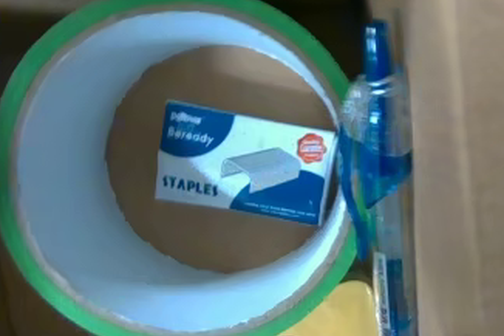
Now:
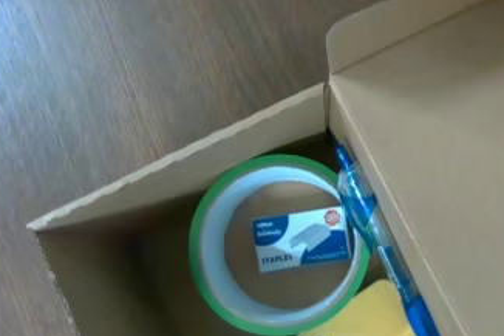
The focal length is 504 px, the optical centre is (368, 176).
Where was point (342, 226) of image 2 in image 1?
[323, 171]
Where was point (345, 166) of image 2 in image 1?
[372, 73]
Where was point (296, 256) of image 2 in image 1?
[225, 192]
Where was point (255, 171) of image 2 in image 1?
[187, 12]
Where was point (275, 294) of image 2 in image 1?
[174, 239]
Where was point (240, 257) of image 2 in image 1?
[129, 160]
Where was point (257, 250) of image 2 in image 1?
[160, 158]
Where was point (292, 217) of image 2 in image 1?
[241, 122]
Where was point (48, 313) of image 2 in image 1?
out of view
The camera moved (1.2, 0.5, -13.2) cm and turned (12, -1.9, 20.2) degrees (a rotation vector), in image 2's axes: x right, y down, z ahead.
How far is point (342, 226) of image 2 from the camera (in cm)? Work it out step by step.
In image 1: (323, 171)
Lens distortion: small
With the camera's turn undone = (323, 171) rotated by (-12, 1.9, -20.2) degrees = (358, 289)
Parallax in y = 289 - 226 = 63 px
Pixels from centre = 289 - 176 = 113 px
Depth = (focal length * move down - pixels from centre * move ahead) / parallax = (504 * 0.5 - 113 * (-13.2)) / 63 = (252 - (-1491.6)) / 63 = 1743.6 / 63 = 27.7 cm
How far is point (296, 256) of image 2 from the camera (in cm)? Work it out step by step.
In image 1: (225, 192)
Lens distortion: small
With the camera's turn undone = (225, 192) rotated by (-12, 1.9, -20.2) degrees = (271, 345)
Parallax in y = 345 - 256 = 89 px
Pixels from centre = 345 - 176 = 169 px
Depth = (focal length * move down - pixels from centre * move ahead) / parallax = (504 * 0.5 - 169 * (-13.2)) / 89 = (252 - (-2230.8)) / 89 = 2482.8 / 89 = 27.9 cm
